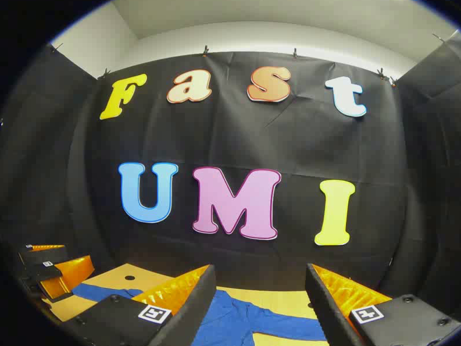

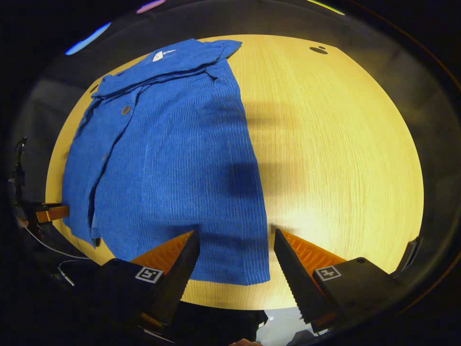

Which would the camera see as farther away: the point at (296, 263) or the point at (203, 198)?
point at (203, 198)
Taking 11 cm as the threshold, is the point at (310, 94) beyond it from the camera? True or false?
true
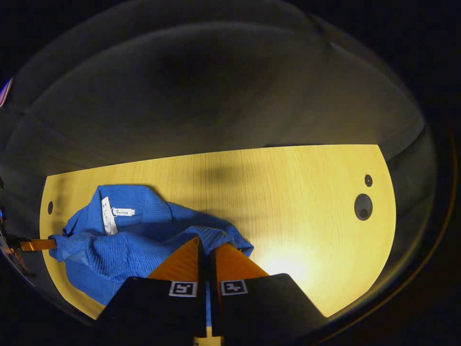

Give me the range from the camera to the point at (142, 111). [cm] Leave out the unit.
14.8
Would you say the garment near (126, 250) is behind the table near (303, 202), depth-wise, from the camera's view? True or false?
false
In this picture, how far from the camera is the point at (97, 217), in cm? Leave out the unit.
21.1
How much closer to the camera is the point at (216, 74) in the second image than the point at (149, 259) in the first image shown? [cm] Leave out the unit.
56.8
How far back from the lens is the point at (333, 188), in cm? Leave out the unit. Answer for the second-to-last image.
15.2
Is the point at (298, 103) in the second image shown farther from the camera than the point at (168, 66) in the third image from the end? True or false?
false
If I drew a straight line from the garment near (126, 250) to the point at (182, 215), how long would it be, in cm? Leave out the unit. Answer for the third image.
10.5
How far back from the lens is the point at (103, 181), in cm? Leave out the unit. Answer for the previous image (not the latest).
18.1
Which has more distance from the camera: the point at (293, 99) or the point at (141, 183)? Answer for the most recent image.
point at (141, 183)
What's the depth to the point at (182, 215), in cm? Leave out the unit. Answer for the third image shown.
21.6
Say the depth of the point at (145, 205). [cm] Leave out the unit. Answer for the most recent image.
22.1
